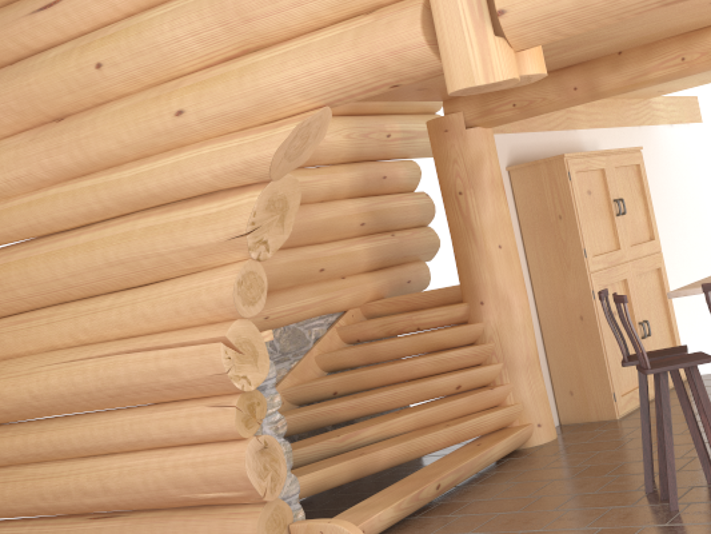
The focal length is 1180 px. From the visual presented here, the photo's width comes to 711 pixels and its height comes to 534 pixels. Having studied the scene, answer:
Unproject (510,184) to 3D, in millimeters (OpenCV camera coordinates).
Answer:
(1418, -751, 10764)

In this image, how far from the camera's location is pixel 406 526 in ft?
26.5

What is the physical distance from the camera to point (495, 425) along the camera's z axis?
9.75m

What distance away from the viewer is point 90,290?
8.22 meters

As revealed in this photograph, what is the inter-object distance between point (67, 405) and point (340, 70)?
3.24 m

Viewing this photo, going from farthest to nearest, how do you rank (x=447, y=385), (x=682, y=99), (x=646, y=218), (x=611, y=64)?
(x=682, y=99), (x=646, y=218), (x=447, y=385), (x=611, y=64)

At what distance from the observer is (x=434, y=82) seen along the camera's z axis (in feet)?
29.0

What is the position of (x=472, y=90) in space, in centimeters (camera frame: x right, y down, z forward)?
(62, -93, 620)

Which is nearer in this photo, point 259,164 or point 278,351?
point 259,164

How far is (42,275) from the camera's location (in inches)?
328

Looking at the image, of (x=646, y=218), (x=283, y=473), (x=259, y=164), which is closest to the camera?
(x=259, y=164)

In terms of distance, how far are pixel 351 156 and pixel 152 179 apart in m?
3.59

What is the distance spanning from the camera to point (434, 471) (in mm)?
8749

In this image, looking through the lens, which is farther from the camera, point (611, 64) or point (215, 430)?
point (611, 64)

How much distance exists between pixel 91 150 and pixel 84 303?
3.68ft

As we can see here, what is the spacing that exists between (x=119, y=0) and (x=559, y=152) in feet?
17.7

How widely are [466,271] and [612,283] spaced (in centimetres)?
163

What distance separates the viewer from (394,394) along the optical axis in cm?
964

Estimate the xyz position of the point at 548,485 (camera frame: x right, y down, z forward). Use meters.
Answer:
(1.38, 1.55, 8.39)

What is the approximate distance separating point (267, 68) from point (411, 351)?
12.7 feet

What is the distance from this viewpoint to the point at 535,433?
10.0 metres

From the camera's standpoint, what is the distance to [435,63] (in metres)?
6.36

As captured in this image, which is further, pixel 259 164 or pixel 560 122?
pixel 560 122
